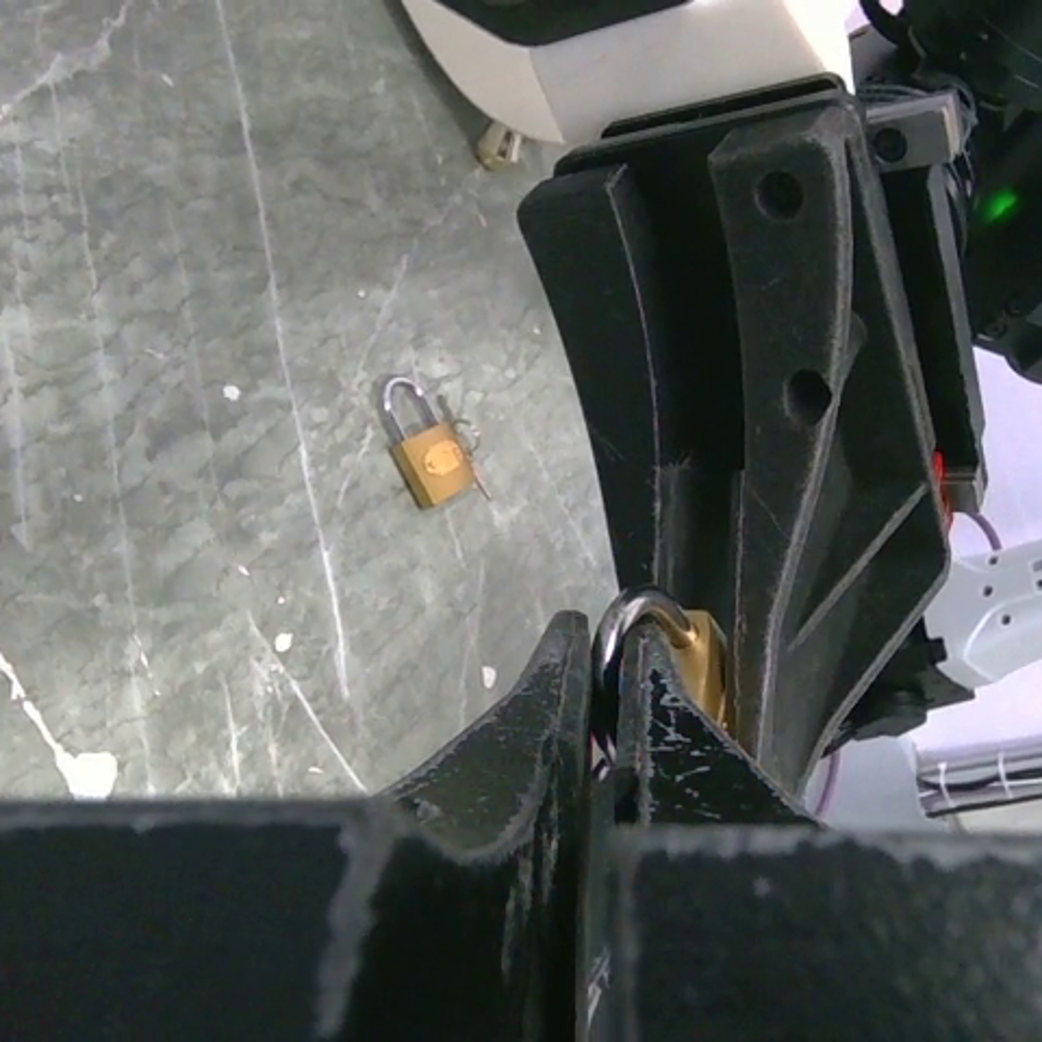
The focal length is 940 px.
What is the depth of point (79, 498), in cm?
28.5
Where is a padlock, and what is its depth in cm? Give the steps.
Pixel: (430, 456)
Opposite edges: (391, 377), (451, 498)
Span in pixels = sqrt((451 - 391)**2 + (498 - 377)**2) = 135 px
Physical span ~ 6.3 cm
Depth = focal length * physical span / span in pixels = 940 * 6.3 / 135 = 43.9 cm
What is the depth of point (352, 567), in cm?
37.1
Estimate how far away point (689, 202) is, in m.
0.168
